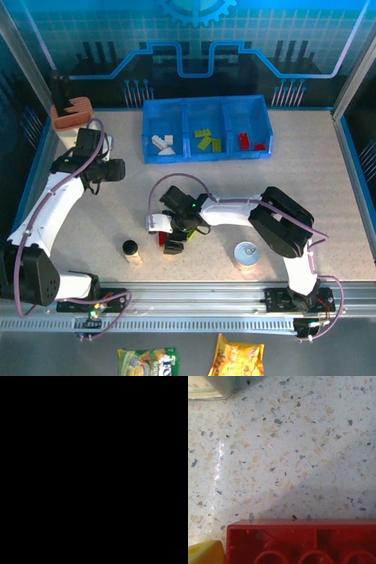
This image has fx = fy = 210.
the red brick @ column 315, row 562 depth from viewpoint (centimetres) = 8
